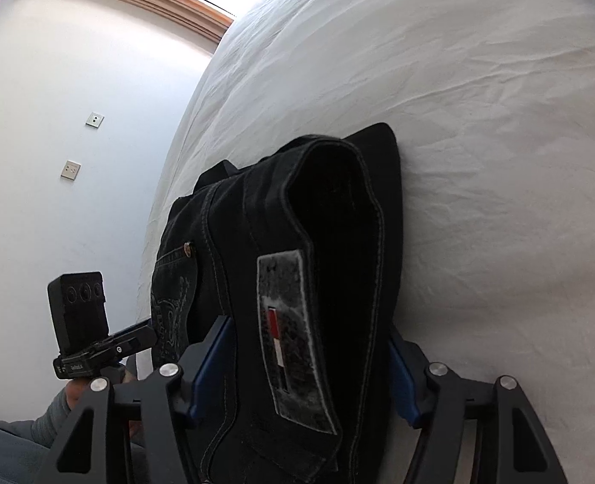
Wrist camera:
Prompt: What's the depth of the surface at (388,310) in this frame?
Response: 3.9 in

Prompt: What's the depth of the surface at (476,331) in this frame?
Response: 3.1 in

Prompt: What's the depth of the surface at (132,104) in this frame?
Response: 47.1 in

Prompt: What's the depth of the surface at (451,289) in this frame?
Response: 3.6 in

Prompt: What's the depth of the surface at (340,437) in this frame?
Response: 3.6 in

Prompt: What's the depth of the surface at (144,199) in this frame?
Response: 47.7 in

